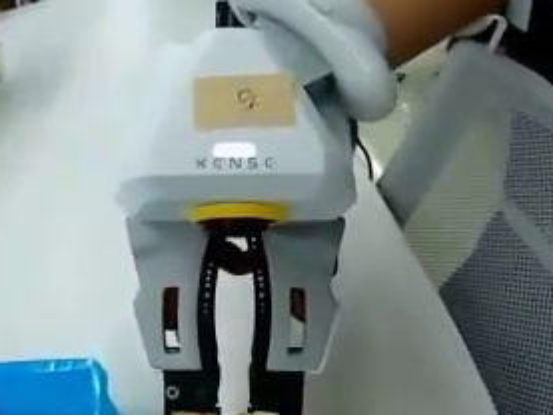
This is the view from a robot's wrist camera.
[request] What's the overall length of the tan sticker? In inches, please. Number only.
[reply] 1.0
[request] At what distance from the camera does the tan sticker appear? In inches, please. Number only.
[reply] 3.9
